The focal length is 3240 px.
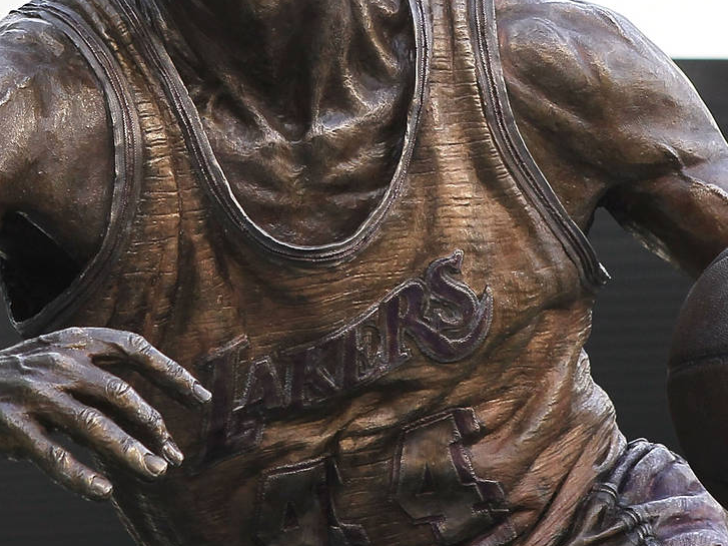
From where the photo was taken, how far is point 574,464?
4949 mm

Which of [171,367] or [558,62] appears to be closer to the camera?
[171,367]

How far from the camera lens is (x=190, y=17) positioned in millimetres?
4791

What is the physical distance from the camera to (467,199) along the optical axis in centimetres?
479

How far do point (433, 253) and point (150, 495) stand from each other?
0.57 m

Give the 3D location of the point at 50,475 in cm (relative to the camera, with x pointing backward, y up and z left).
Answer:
(-372, -23, 36)

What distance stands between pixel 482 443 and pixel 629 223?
1.43 feet

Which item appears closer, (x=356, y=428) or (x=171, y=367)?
(x=171, y=367)

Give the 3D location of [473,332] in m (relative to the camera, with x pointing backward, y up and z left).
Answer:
(-4.80, -0.09, -0.16)

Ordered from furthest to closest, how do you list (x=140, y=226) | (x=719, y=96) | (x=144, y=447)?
(x=719, y=96) → (x=140, y=226) → (x=144, y=447)

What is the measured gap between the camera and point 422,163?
4.77 meters

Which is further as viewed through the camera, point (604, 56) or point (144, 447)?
point (604, 56)

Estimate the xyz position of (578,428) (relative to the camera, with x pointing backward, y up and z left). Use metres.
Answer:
(-4.97, -0.24, -0.33)

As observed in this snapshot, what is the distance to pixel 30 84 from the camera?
183 inches

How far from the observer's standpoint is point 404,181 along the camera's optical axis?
15.6ft

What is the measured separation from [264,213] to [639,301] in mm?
9339

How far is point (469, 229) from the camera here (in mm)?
4790

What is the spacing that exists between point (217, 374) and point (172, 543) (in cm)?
35

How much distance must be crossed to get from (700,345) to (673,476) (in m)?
0.62

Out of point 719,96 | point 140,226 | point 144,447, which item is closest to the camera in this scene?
point 144,447

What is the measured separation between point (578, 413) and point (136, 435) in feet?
4.27

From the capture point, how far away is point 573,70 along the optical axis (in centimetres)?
483

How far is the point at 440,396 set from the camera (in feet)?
15.9
